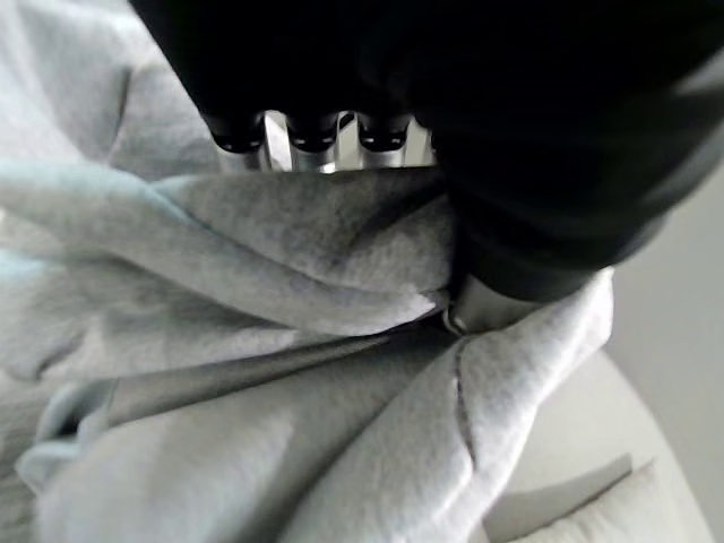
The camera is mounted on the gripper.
Q1. Checking: how far is pixel <448, 203> from my camera right now? A rough figure will do.
A1. 8 cm

Q2. Looking at this photo, is pixel <603, 405> or pixel <169, 493> farther from where the picture was taken?
A2. pixel <603, 405>

Q3. What's the camera's distance to pixel <509, 451>? A rough figure will do.
A3. 8 cm

Q4. For this image, determine the depth of pixel <78, 224>. A rough figure will do.
A4. 9 cm

Q5. Roughly how far is pixel <448, 203> from pixel <509, 451> in the actual scene? A rough figure will do.
A5. 6 cm

Q6. Compute the depth of pixel <408, 290> in camera coordinates. A rough figure will do.
A6. 9 cm

Q7. What depth does the camera see pixel <436, 151> at? A rough figure will do.
A7. 7 cm

